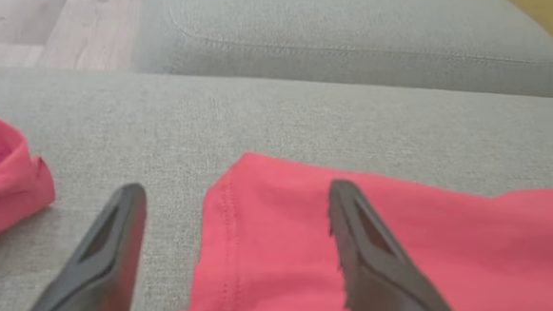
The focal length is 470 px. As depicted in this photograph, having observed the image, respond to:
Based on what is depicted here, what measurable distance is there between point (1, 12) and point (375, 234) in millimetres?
1421

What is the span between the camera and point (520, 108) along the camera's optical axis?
0.392 metres

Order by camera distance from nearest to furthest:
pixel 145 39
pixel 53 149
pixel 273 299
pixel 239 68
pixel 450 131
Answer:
1. pixel 273 299
2. pixel 53 149
3. pixel 450 131
4. pixel 239 68
5. pixel 145 39

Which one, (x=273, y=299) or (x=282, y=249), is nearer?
(x=273, y=299)

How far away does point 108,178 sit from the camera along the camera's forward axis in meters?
0.248

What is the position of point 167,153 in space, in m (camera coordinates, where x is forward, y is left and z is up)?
(0.272, 0.065, 0.001)

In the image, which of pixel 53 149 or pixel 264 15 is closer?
pixel 53 149

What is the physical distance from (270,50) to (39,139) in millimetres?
306

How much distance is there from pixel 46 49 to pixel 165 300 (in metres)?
1.084

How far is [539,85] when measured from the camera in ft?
2.022

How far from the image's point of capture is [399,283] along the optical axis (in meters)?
0.079

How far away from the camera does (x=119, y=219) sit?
9.2 cm

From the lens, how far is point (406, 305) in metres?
0.076

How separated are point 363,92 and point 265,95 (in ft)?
0.277

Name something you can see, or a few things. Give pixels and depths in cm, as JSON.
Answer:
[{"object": "red cloth", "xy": [528, 288], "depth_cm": 17.6}]

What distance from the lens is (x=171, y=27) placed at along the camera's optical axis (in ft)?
1.752

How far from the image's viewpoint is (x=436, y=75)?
1.874 ft

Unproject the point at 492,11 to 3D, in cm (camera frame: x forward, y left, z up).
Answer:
(66.2, -29.5, 19.8)
